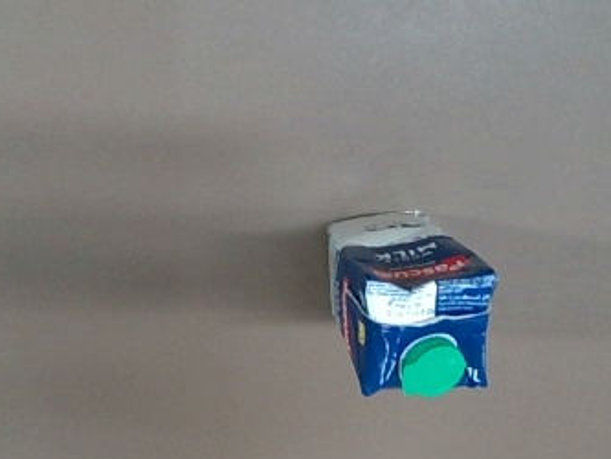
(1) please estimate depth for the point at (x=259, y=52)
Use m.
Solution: 0.518 meters
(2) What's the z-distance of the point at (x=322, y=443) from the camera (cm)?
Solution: 59.0 centimeters
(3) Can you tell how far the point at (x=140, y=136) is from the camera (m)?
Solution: 0.531 meters
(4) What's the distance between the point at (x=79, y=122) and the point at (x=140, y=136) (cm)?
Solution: 4.7 centimeters
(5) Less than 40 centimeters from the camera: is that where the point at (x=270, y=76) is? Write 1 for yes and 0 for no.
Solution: 0
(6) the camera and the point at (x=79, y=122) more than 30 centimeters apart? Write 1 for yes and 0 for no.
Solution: 1
